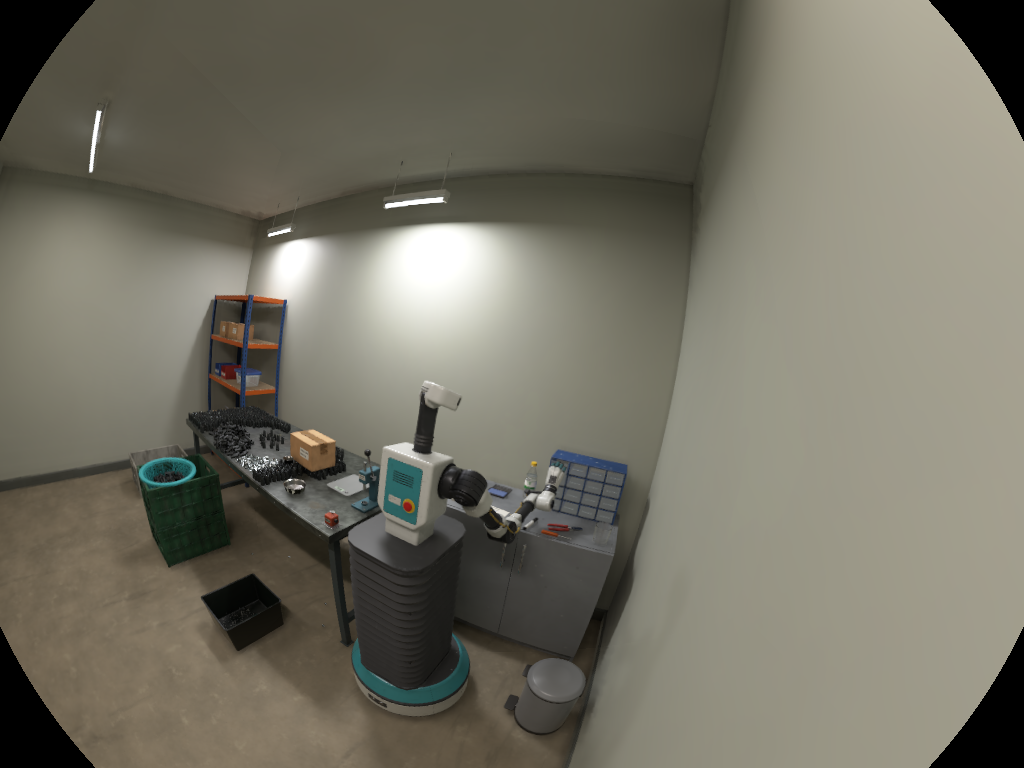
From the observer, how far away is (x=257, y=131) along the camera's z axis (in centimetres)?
122.8

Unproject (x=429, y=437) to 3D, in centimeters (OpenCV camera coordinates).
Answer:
(-26.6, 17.2, 107.0)

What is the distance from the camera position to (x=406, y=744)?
0.803 metres

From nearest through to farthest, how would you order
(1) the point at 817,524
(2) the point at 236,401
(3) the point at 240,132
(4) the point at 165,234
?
1. (1) the point at 817,524
2. (3) the point at 240,132
3. (4) the point at 165,234
4. (2) the point at 236,401

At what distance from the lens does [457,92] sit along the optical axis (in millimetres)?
1112

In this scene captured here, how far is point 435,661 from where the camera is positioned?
3.562 feet

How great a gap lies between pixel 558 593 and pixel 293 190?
11.497ft

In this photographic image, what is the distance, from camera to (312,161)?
5.668ft

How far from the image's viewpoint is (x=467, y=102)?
118.7 cm

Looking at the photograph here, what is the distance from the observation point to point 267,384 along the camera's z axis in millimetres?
2816

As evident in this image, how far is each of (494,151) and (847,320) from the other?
1.933 meters

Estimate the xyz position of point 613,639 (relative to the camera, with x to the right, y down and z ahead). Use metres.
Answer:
(0.471, 1.185, 1.227)

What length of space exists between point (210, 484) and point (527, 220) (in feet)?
8.712

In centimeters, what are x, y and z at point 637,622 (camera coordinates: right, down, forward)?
(43.8, 83.3, 93.5)

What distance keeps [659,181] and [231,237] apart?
412.2cm

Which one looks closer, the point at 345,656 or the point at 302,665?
the point at 302,665

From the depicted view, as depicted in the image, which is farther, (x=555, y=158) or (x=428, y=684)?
(x=555, y=158)

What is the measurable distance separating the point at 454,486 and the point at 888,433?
102.8 cm

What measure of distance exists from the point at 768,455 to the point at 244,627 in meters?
2.110

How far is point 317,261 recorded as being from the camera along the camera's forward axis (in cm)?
251.7

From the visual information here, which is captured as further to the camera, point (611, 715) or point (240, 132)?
point (240, 132)

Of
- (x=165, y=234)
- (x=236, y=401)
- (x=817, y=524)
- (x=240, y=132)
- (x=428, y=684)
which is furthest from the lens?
(x=236, y=401)

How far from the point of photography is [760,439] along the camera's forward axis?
0.467 m
